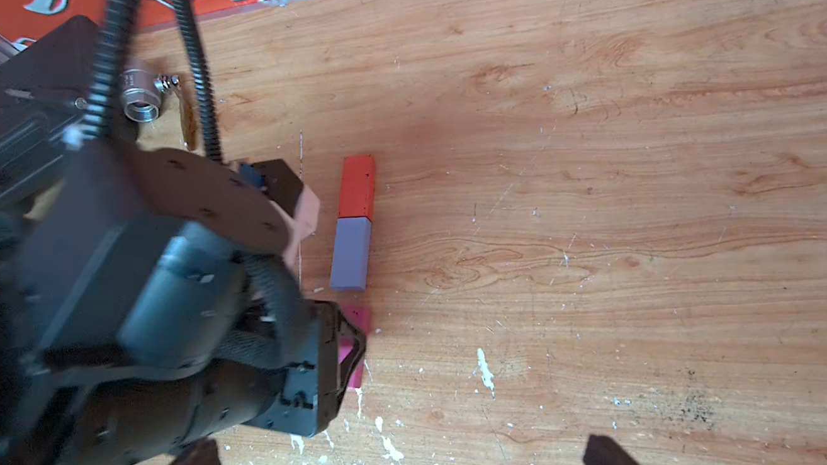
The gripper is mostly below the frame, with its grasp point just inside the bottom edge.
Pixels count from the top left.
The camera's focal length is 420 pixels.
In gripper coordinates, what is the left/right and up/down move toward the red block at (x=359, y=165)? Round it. Left 5 centimetres and down 5 centimetres
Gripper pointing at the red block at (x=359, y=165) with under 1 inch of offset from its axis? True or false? False
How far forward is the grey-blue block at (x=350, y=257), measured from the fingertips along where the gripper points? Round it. 26 centimetres
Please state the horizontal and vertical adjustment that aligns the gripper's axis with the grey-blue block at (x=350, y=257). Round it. Left 5 centimetres and down 11 centimetres
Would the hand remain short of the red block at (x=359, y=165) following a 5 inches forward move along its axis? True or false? True
